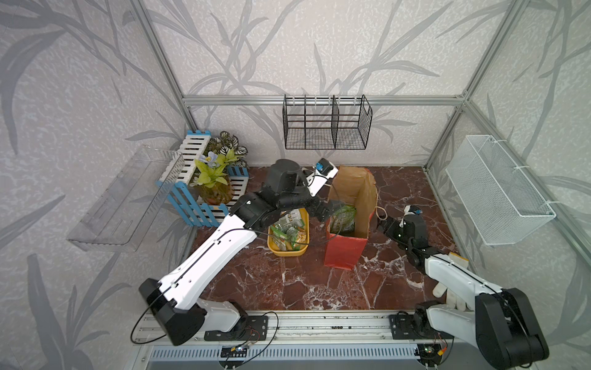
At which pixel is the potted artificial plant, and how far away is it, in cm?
(214, 178), 85.1 cm
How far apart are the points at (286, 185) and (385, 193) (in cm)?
76.1
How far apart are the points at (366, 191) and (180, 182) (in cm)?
68.0
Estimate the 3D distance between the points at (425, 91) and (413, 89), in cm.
5.1
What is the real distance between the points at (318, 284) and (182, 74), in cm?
96.6
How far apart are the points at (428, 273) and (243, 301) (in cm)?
62.1
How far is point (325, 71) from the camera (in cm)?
89.8
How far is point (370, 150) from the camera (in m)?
1.208
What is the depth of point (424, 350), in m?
0.786
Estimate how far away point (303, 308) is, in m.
0.796
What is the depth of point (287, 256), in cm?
91.1
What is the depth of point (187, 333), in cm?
42.5
